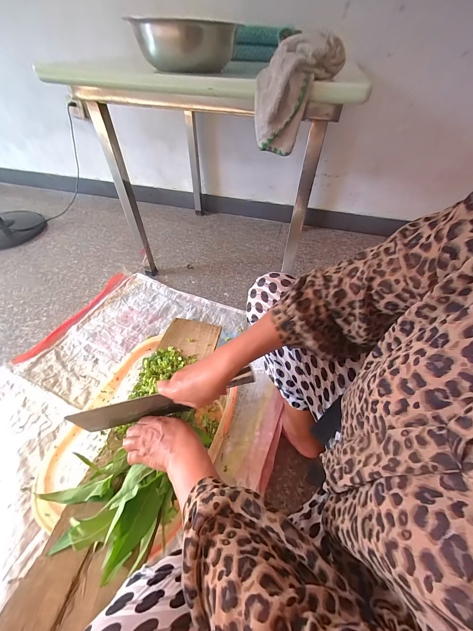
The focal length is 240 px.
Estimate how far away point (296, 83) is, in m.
0.479
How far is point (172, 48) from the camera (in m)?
0.533
